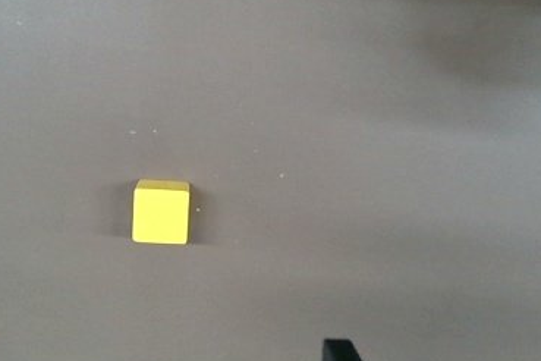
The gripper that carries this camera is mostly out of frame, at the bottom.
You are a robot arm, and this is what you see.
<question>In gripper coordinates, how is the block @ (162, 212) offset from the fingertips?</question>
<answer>Left: 1.9 cm, then down: 4.0 cm, then forward: 34.8 cm</answer>
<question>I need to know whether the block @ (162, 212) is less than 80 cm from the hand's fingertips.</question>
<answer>Yep</answer>
